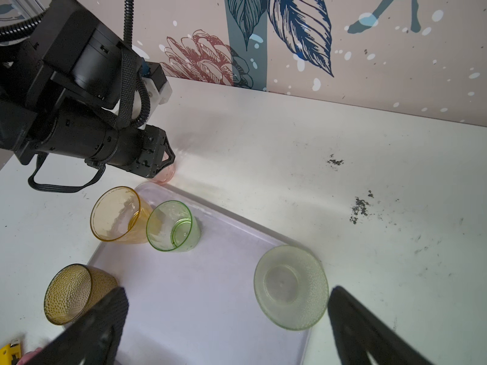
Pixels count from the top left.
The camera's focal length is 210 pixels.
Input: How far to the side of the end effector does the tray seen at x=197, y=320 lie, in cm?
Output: About 5 cm to the left.
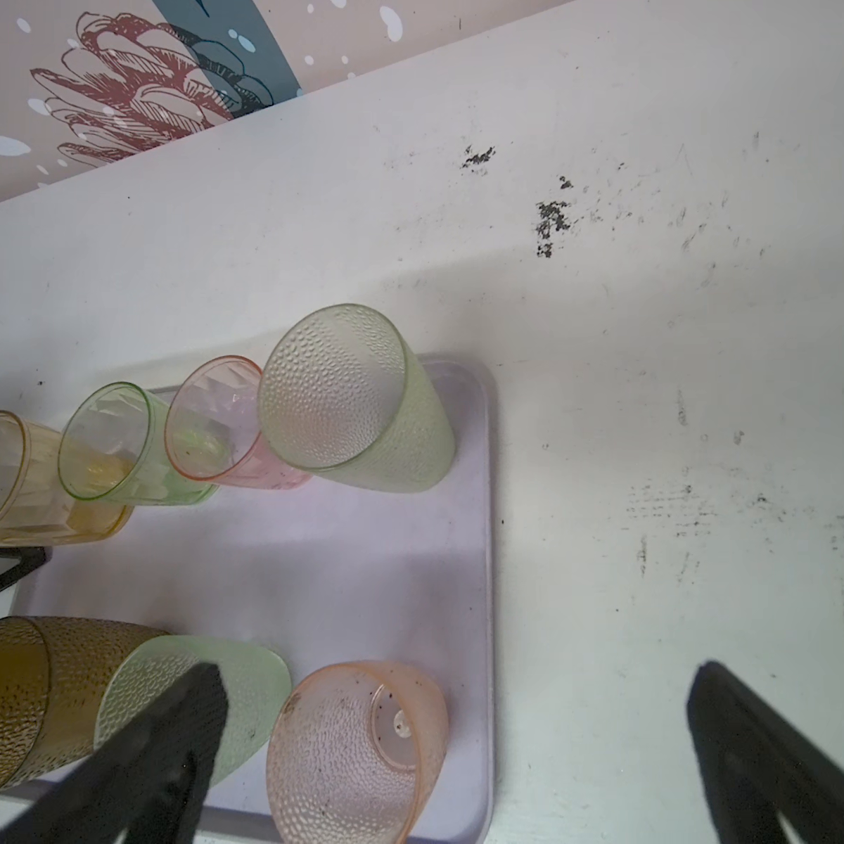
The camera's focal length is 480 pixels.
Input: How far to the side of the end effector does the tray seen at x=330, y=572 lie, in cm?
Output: About 8 cm to the left.
